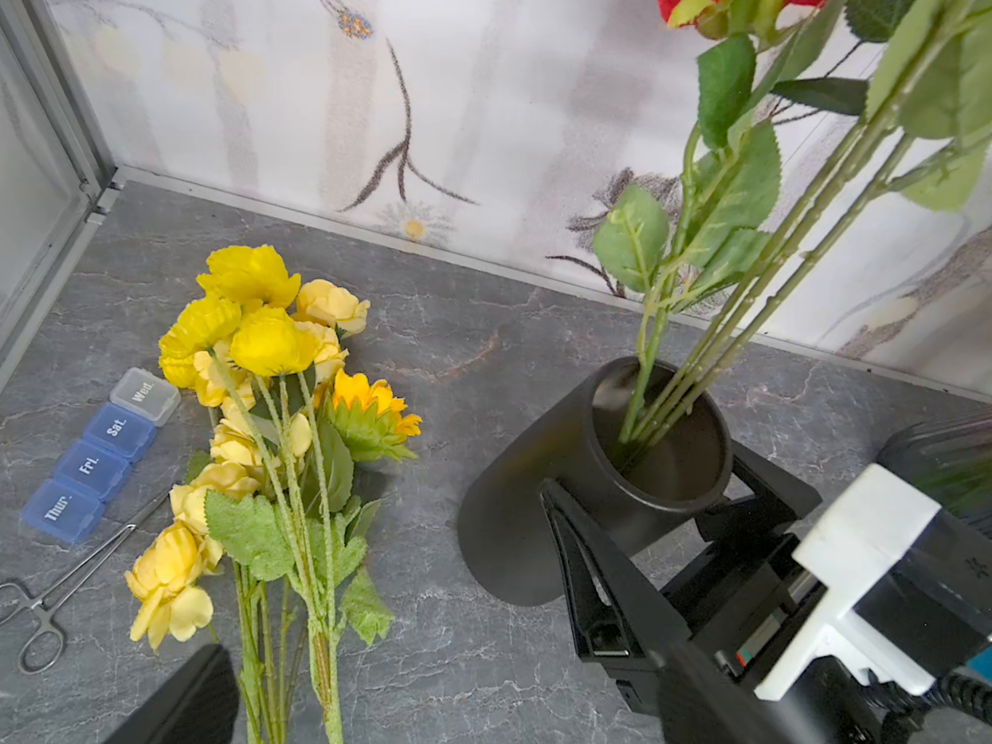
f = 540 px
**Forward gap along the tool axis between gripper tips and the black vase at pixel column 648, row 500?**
Around 10.9 cm forward.

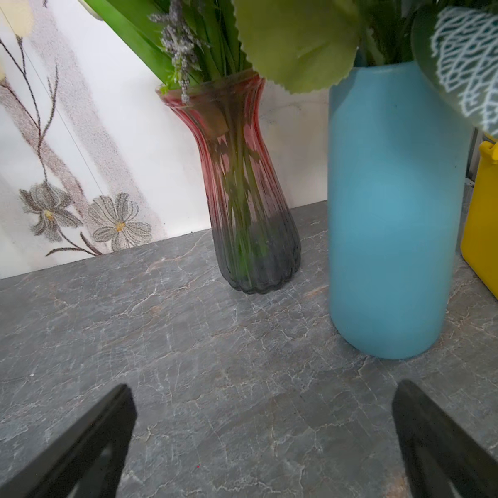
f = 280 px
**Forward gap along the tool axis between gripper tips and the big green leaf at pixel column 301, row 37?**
Around 7.8 cm forward.

